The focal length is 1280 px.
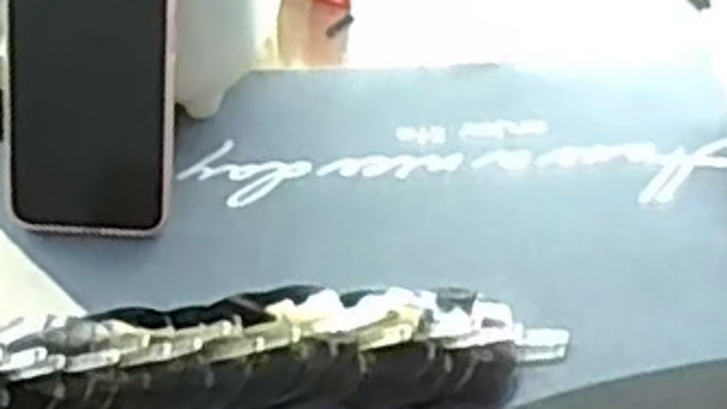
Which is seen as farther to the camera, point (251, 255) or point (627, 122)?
point (627, 122)

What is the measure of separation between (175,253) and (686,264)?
249mm

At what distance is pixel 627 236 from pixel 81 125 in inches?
10.72

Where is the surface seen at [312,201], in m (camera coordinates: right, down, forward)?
(-0.026, -0.002, 0.657)

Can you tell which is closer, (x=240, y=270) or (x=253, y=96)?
(x=240, y=270)

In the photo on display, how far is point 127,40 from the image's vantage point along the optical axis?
1.977 ft

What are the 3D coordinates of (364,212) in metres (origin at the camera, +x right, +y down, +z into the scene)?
(0.001, 0.004, 0.653)

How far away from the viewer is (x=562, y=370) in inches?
22.76

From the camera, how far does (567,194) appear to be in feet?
2.175

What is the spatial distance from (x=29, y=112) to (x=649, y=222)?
0.309m

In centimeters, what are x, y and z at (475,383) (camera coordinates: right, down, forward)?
(5.0, 7.9, 56.5)

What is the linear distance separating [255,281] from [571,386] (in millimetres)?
158

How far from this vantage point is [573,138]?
0.693m

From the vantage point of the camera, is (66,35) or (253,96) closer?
(66,35)

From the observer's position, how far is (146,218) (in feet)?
2.037

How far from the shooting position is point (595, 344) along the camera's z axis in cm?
58.9

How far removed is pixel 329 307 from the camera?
1.946 feet

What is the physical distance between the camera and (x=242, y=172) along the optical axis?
0.668 meters

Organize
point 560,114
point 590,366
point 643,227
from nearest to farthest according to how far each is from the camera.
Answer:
point 590,366, point 643,227, point 560,114

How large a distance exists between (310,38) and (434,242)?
0.209 meters

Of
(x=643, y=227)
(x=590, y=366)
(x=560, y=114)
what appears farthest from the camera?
(x=560, y=114)

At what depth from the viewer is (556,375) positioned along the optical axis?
57.5cm

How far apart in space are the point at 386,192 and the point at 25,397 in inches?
8.23
